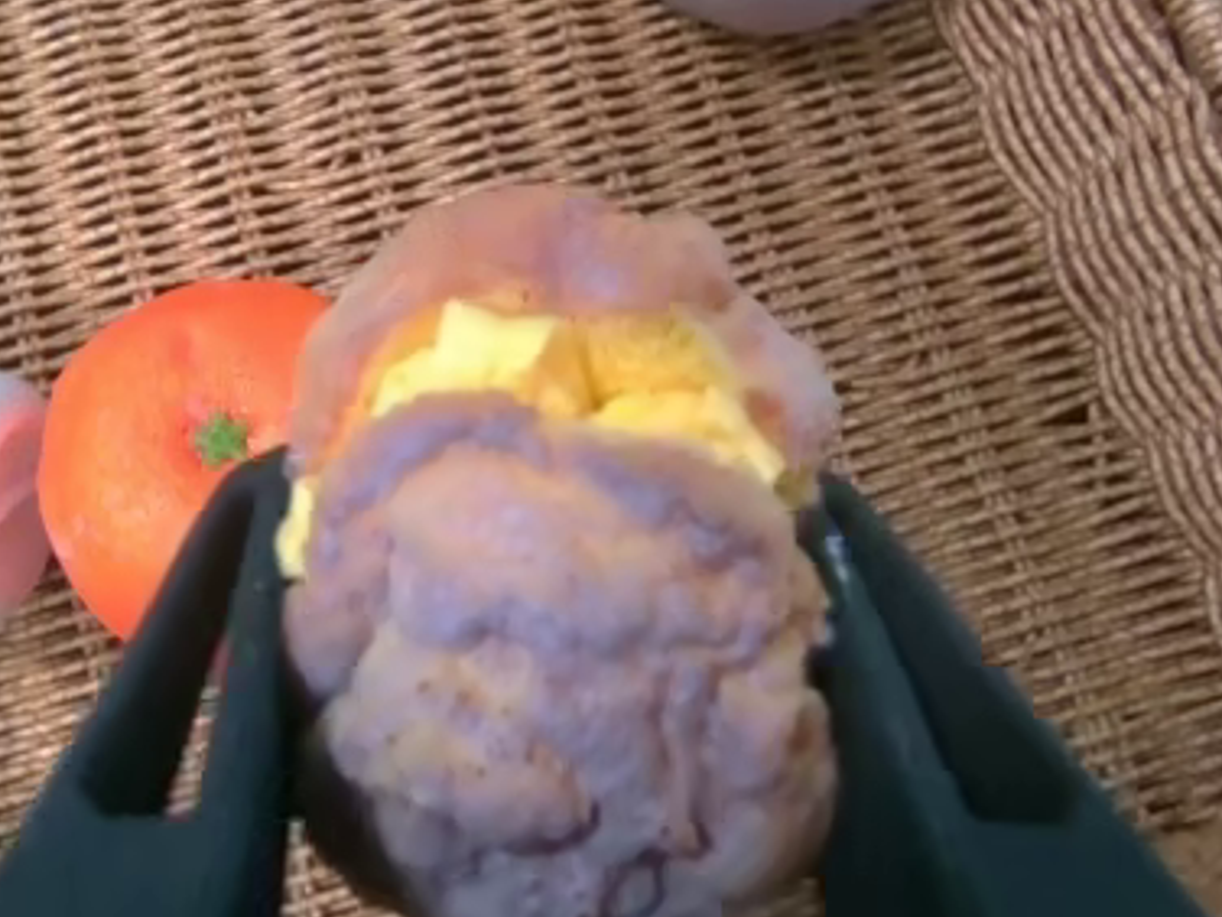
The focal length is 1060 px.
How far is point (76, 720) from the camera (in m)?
0.225
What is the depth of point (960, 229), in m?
0.257
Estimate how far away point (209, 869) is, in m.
0.084
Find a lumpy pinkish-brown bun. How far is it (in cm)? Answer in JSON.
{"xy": [560, 603], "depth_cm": 9.3}
